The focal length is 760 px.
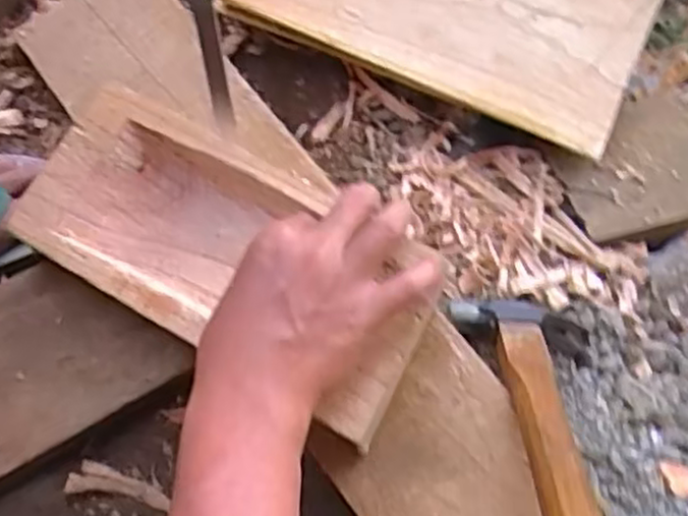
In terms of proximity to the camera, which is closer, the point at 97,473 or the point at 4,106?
the point at 97,473

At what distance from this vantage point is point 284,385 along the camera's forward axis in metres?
0.371

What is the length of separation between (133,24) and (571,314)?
0.403 meters

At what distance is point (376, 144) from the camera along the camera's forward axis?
2.038ft

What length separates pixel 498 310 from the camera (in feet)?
1.783

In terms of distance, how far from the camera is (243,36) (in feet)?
2.236

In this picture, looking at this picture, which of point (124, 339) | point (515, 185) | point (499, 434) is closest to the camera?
point (499, 434)

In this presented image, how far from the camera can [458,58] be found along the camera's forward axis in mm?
595

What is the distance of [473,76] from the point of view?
1.934ft

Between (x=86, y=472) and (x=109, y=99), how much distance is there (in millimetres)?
241

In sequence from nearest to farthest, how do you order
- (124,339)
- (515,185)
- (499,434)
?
(499,434) → (124,339) → (515,185)

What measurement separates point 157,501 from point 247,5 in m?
0.382

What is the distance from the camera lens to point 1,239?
1.860ft

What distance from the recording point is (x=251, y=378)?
0.367 meters

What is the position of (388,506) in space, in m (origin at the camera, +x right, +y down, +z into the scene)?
(0.027, 0.149, 0.466)

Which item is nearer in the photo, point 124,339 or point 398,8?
point 124,339

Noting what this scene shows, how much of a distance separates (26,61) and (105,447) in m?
0.319

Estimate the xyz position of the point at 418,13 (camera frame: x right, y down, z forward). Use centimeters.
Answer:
(6.1, -19.8, 60.5)

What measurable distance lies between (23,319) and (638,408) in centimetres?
41.9

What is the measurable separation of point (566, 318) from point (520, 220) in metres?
0.083

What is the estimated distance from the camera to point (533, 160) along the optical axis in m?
0.602

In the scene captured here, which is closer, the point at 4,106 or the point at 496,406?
the point at 496,406

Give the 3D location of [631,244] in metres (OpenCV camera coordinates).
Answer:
(0.218, -0.010, 0.570)
